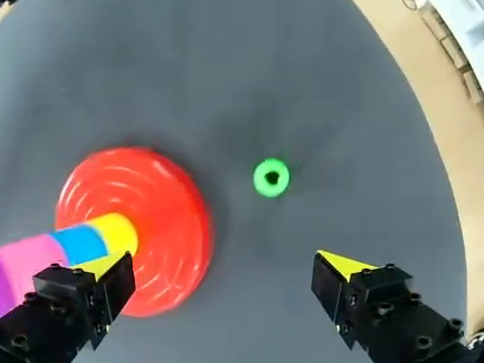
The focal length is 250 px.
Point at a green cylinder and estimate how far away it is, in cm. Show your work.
Position in the image: (271, 177)
Edges: (271, 159), (271, 196)
Size in the image = 196 - 159 = 37 px
Real size ~ 2.6 cm
Depth = focal length * real size / size in the image = 250 * 2.6 / 37 = 17.6 cm
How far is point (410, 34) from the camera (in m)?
0.881
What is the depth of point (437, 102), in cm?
86.5
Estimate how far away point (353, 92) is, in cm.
21.8
